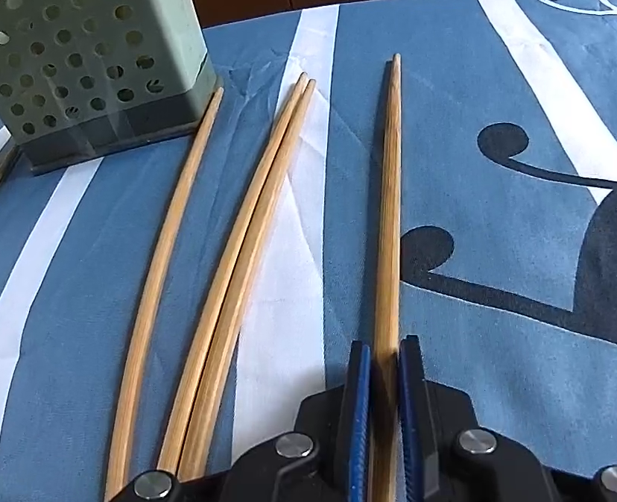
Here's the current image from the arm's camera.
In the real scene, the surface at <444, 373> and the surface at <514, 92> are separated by 0.152 m, point to point.
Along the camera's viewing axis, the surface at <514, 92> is 0.203 m out.
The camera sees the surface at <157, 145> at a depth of 0.235 m.
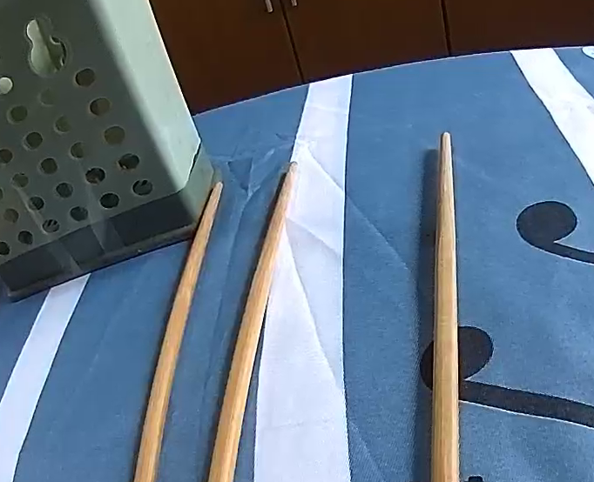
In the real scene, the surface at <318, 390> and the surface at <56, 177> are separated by 0.158 m, point to point.
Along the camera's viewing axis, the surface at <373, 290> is 0.183 m out.
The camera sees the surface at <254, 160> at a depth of 0.286 m.
